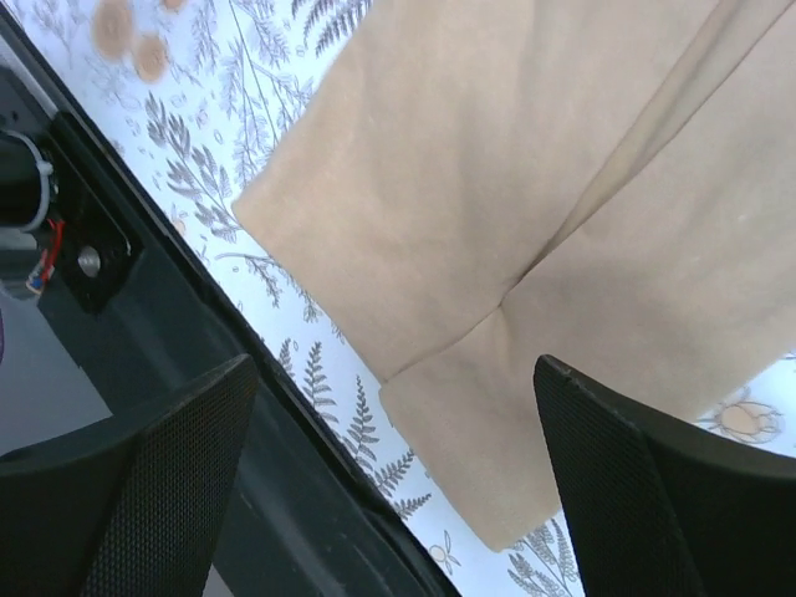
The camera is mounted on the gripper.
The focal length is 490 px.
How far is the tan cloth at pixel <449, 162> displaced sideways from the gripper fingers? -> I'd say 24 millimeters to the right.
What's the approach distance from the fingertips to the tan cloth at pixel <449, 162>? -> 111 millimeters along the approach axis.
